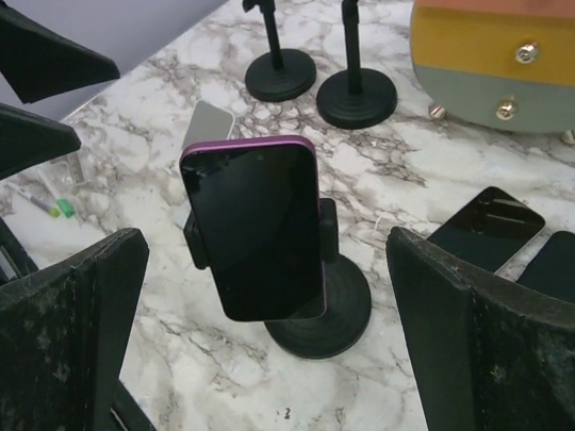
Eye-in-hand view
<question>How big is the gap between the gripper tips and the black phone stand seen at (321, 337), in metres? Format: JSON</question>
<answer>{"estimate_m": 0.280}</answer>
